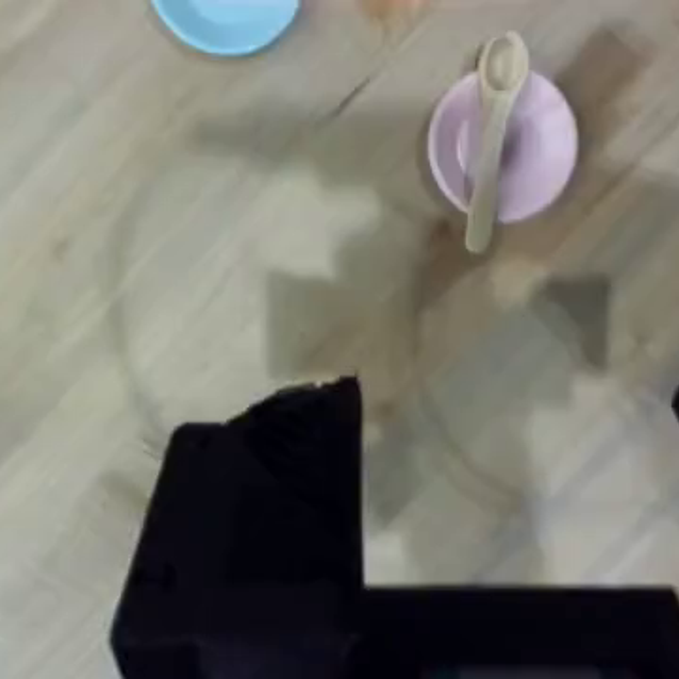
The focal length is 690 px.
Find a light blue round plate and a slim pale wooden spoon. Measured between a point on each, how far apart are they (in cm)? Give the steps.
Light blue round plate: pixel (225, 27), depth ≈ 35.1 cm
Slim pale wooden spoon: pixel (506, 53), depth ≈ 35.2 cm
Offset in the image plane ≈ 14.4 cm
Depth offset = 35.2 - 35.1 = 0.1 cm
Distance = sqrt(offset in the image plane^2 + depth offset^2) = sqrt(14.4^2 + 0.1^2) = 14.4 cm
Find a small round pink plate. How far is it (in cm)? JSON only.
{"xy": [544, 132], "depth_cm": 36.4}
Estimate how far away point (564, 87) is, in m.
0.368
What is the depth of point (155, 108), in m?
0.360
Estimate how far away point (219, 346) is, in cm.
38.1
